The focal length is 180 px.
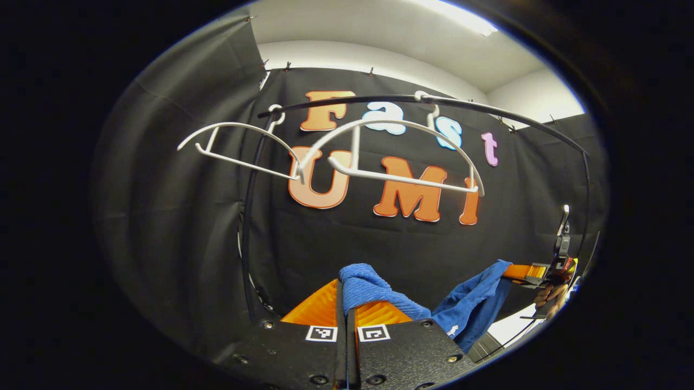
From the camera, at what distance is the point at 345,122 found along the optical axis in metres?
0.81

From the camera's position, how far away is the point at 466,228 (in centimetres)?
75.7

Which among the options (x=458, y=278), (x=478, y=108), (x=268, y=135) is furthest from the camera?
(x=458, y=278)

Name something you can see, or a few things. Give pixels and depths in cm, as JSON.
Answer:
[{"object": "blue garment", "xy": [374, 295], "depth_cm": 10.1}, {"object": "dark rail", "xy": [434, 101], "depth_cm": 23.6}]

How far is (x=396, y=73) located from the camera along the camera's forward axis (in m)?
0.86

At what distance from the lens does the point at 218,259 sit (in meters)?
0.57

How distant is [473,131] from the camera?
0.79m

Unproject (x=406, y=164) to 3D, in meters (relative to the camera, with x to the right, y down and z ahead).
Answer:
(0.284, -0.174, 0.770)

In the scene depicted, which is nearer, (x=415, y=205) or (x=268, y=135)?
(x=268, y=135)

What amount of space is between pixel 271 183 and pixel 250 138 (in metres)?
0.30

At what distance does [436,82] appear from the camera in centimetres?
81.2

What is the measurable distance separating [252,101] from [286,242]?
923 millimetres

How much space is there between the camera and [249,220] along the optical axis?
33.3cm

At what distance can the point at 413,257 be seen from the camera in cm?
75.9

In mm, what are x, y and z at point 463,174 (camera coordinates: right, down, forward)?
(643, -142, 784)

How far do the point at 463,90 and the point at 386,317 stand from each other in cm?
142.2

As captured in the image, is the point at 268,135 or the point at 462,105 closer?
the point at 462,105

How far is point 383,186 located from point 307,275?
62.8 cm
